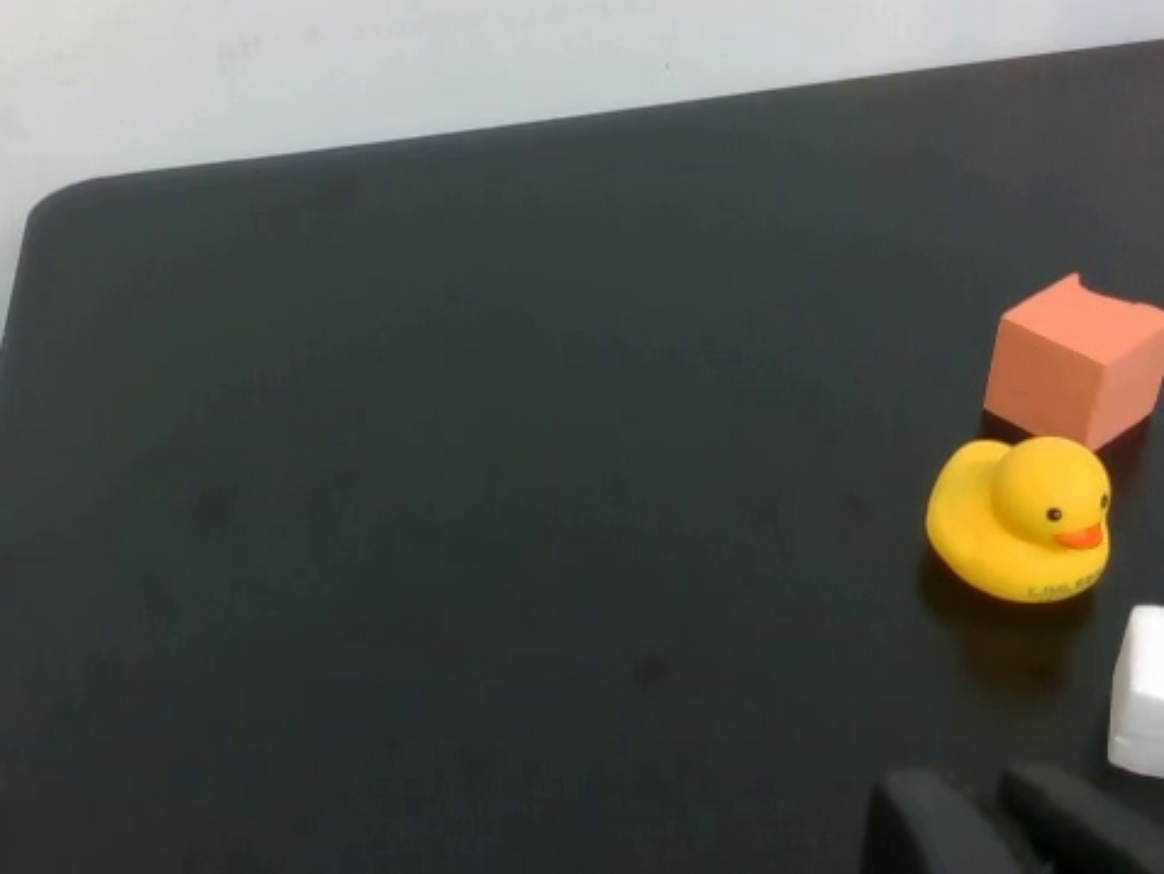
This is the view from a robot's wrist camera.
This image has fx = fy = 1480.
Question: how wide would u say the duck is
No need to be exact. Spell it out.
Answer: Five centimetres.

